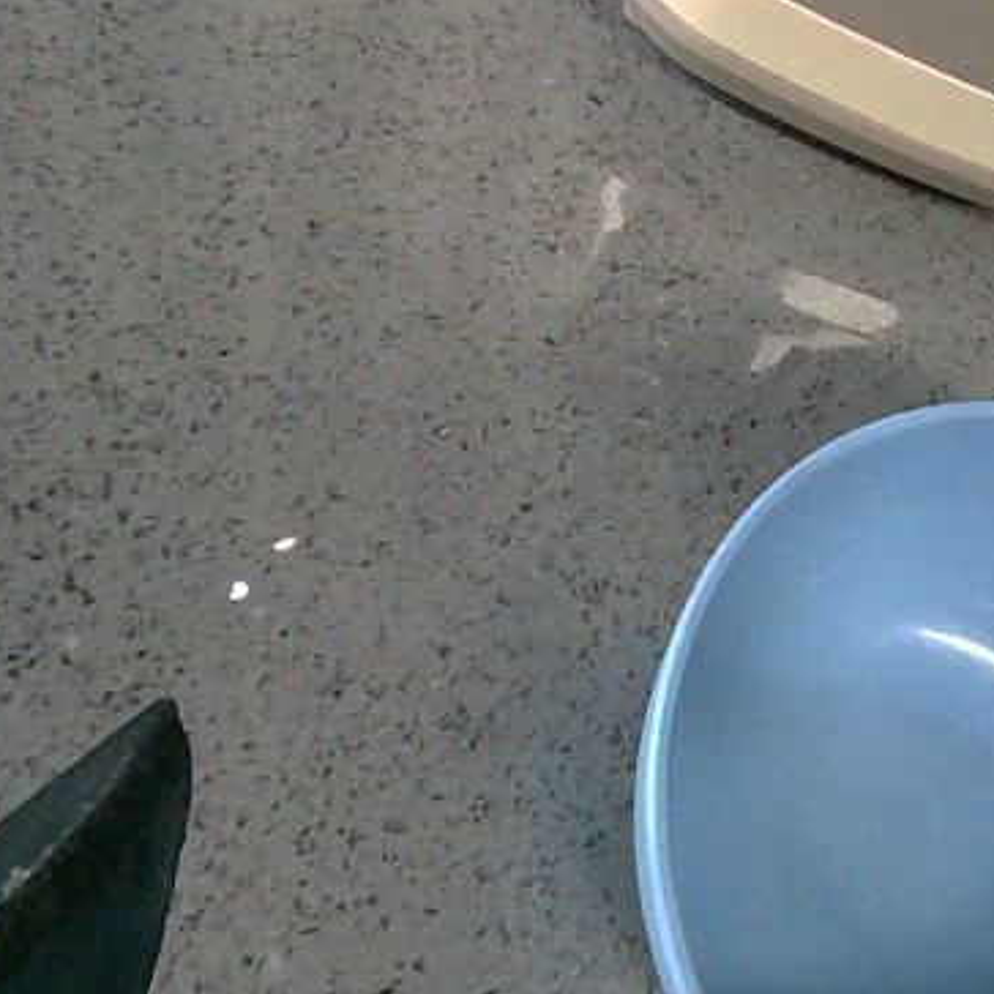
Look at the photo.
> From where the fingers are now, what move reaches the blue bowl seen at (970,796)? Give all three directions. Report lengths in cm. Number only. Positive means right and up and forward.
7.5, -8.2, 7.5
